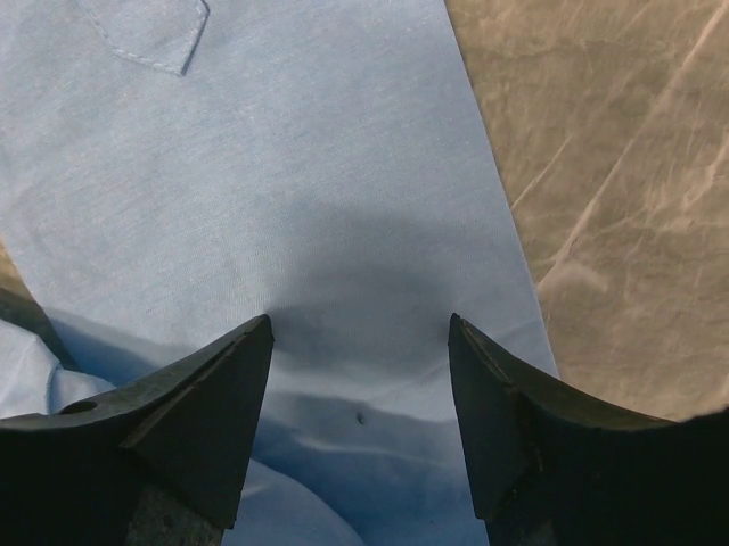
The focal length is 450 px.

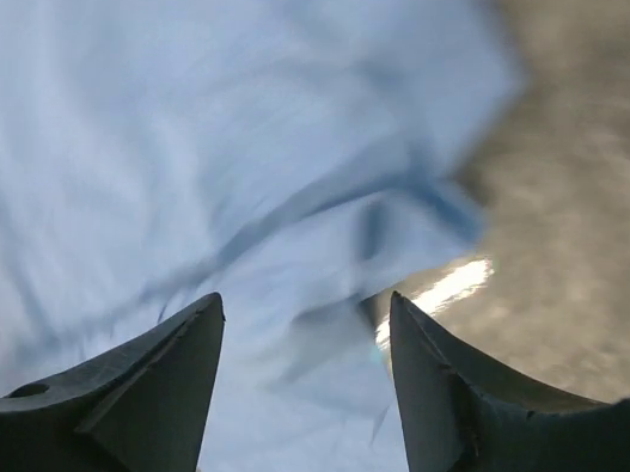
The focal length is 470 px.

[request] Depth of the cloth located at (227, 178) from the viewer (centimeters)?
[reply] It's about 26.4 cm away.
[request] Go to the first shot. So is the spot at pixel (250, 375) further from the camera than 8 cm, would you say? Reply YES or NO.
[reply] YES.
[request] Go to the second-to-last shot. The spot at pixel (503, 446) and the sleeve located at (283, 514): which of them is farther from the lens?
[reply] The sleeve located at (283, 514) lies farther out.
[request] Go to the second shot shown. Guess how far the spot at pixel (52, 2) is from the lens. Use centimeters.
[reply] About 27.3 cm.
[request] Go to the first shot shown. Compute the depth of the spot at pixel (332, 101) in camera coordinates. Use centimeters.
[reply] The spot at pixel (332, 101) sits about 12.4 cm away.
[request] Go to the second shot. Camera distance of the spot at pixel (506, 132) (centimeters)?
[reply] I'd estimate 20.3 cm.
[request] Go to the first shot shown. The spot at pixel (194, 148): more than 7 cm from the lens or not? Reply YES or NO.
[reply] YES.
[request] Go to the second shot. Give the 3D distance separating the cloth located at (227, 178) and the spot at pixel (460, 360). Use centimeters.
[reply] roughly 19.8 cm
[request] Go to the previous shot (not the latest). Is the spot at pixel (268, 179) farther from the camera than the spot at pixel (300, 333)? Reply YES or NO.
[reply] NO.
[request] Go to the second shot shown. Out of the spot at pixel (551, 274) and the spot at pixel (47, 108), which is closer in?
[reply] Pretty sure it's the spot at pixel (551, 274).
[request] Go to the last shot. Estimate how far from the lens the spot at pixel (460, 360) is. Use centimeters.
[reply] Its depth is about 9.0 cm.
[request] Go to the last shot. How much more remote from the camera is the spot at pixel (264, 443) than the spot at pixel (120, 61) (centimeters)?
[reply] It's 5.3 cm deeper.
